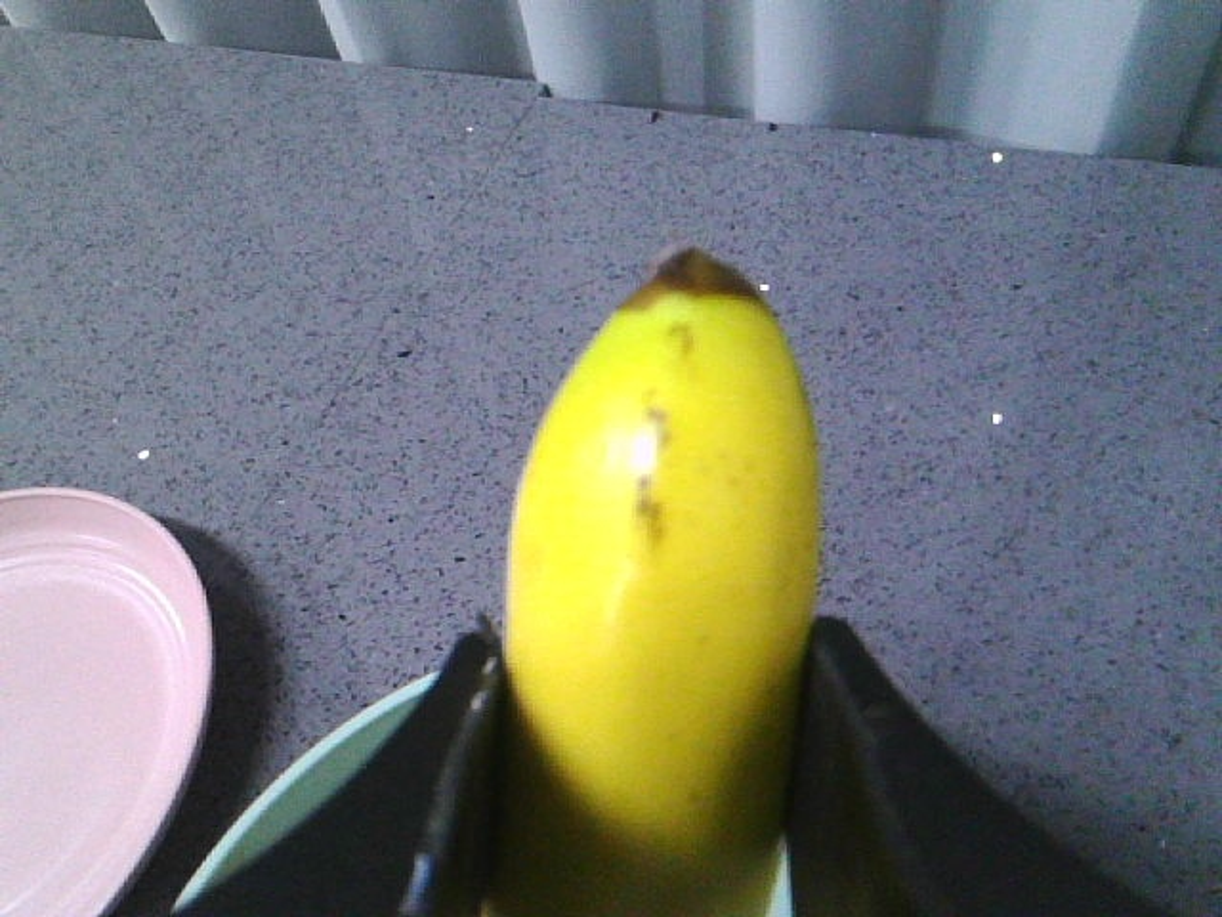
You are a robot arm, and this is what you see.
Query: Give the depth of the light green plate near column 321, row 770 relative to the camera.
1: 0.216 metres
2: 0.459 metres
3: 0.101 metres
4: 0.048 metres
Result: 1
